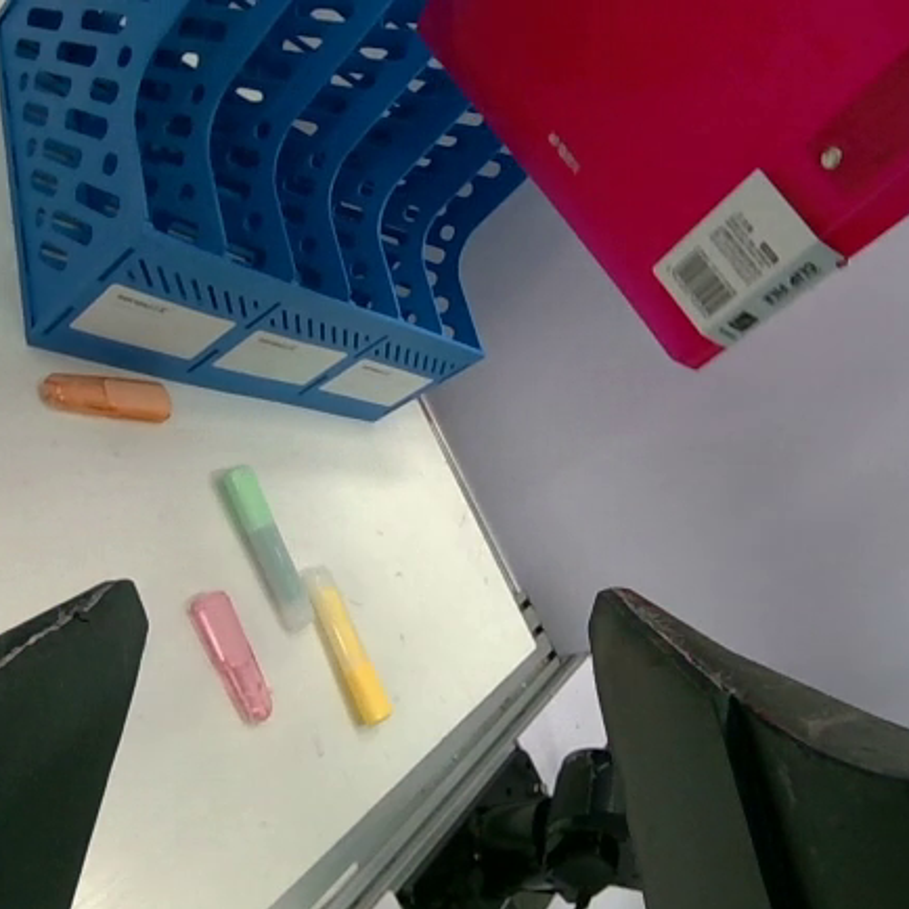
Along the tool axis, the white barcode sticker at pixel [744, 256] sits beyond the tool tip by 253 millimeters.
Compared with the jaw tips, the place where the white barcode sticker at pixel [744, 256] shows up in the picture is higher.
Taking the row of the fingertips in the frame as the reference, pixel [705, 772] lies below it.
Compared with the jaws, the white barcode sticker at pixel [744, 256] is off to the right.
